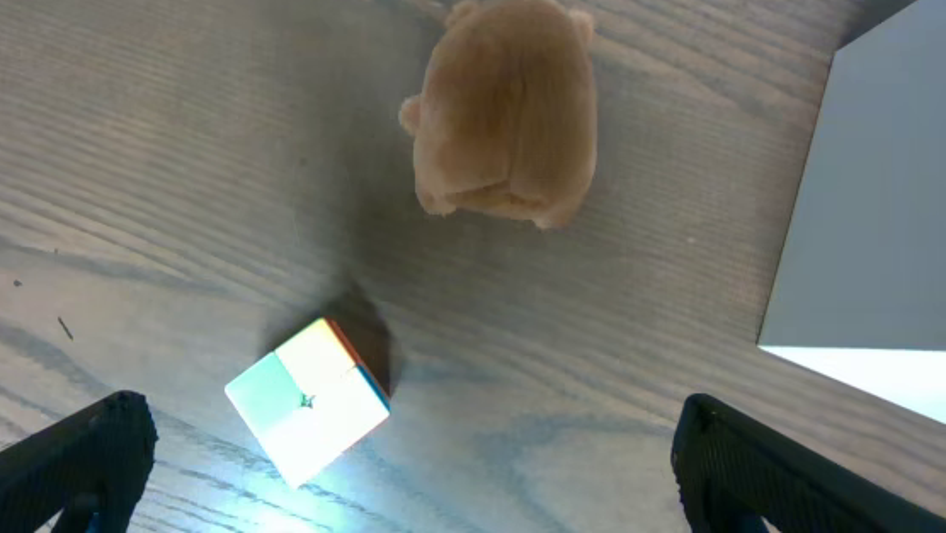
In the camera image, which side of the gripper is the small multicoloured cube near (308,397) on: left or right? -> left
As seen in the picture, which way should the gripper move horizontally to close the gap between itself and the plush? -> right
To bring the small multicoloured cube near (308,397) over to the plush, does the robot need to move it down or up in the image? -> up
